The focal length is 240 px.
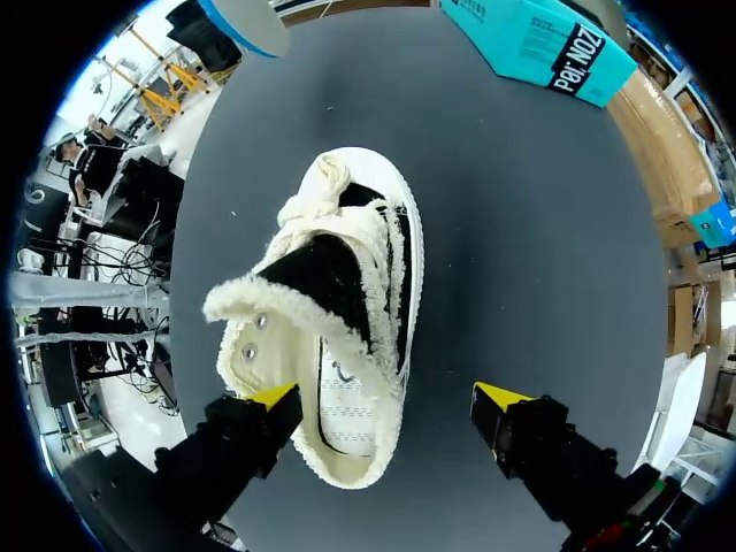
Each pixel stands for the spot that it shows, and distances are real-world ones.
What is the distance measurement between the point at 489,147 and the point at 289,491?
43.1cm

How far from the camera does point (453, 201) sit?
0.638 feet

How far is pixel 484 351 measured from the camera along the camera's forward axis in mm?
184

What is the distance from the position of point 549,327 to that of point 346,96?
0.33 meters

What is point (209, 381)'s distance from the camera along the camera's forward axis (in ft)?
0.68

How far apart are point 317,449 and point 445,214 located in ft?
0.72

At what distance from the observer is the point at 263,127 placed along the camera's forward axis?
0.726 ft

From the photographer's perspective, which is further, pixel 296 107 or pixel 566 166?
pixel 296 107

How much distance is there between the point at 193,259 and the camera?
21.7 centimetres

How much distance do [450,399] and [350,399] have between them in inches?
3.26

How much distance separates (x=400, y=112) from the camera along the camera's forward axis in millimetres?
206

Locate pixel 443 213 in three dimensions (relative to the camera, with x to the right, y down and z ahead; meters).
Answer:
(0.051, -0.068, 0.194)

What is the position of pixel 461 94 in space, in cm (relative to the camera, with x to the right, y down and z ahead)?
(9.2, -23.4, 20.2)

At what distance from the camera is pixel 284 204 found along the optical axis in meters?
0.21

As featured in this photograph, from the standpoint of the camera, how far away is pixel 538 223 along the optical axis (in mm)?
186

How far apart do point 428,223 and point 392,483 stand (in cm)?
24.6

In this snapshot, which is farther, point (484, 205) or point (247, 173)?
point (247, 173)

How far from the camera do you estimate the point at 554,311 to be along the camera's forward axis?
0.591 ft

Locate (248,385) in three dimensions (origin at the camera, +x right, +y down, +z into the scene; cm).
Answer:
(-7.2, 4.9, 10.7)

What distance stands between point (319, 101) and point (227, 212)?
17.1cm
